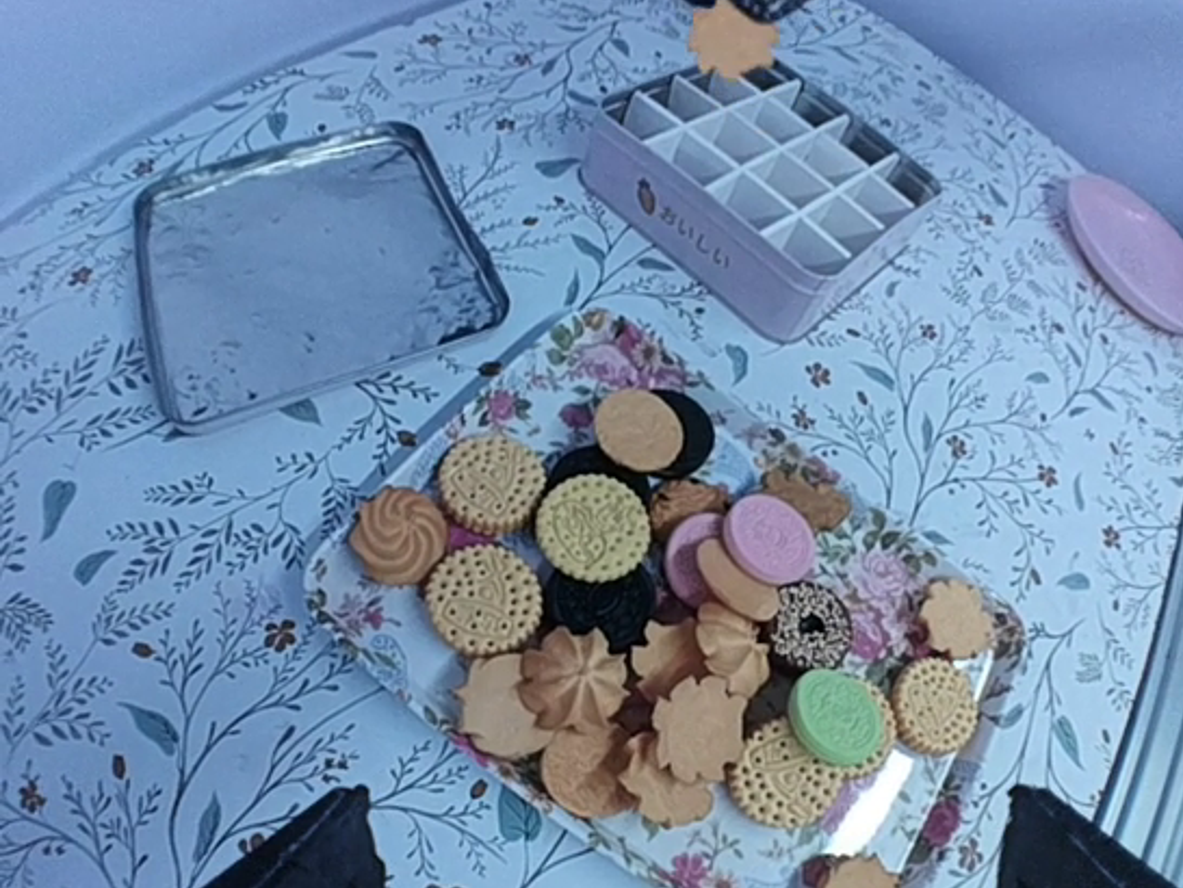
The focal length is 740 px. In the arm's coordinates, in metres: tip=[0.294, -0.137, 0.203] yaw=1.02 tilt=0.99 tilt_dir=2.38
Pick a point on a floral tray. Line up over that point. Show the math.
Floral tray: pixel (739, 871)
Where the gripper would land: (543, 839)
Error right in the image ≈ 0.081 m
Error up in the image ≈ -0.013 m
Image right, in the arm's axes = (cos(yaw), sin(yaw)) = (cos(1.02), sin(1.02)) = (0.523, 0.852)
Image up, in the arm's axes = (-sin(yaw), cos(yaw)) = (-0.852, 0.523)
Move = error right × image right + error up × image up = 0.081 × (0.523, 0.852) + (-0.013) × (-0.852, 0.523) = (0.053, 0.062) m
Goal = tip + move = (0.294, -0.137) + (0.053, 0.062) = (0.347, -0.075) m
Distance to move = √(0.053² + 0.062²) = 0.082 m
Lined up before the move (within 0.02 m)? 0.082 ≥ 0.02, so no
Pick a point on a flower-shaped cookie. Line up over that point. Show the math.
Flower-shaped cookie: pixel (575, 681)
Where the gripper would land: (543, 839)
Error right in the image ≈ 0.006 m
Error up in the image ≈ 0.060 m
Image right, in the arm's axes = (cos(yaw), sin(yaw)) = (cos(1.02), sin(1.02)) = (0.523, 0.852)
Image up, in the arm's axes = (-sin(yaw), cos(yaw)) = (-0.852, 0.523)
Move = error right × image right + error up × image up = 0.006 × (0.523, 0.852) + 0.060 × (-0.852, 0.523) = (-0.048, 0.036) m
Goal = tip + move = (0.294, -0.137) + (-0.048, 0.036) = (0.246, -0.101) m
Distance to move = √((-0.048)² + 0.036²) = 0.060 m
Lined up before the move (within 0.02 m)? 0.060 ≥ 0.02, so no
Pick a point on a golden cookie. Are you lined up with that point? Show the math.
Golden cookie: pixel (484, 601)
Where the gripper would land: (543, 839)
Error right in the image ≈ -0.031 m
Error up in the image ≈ 0.092 m
Image right, in the arm's axes = (cos(yaw), sin(yaw)) = (cos(1.02), sin(1.02)) = (0.523, 0.852)
Image up, in the arm's axes = (-sin(yaw), cos(yaw)) = (-0.852, 0.523)
Move = error right × image right + error up × image up = -0.031 × (0.523, 0.852) + 0.092 × (-0.852, 0.523) = (-0.095, 0.022) m
Goal = tip + move = (0.294, -0.137) + (-0.095, 0.022) = (0.199, -0.115) m
Distance to move = √((-0.095)² + 0.022²) = 0.098 m
Lined up (within 0.02 m)? 0.098 ≥ 0.02, so no
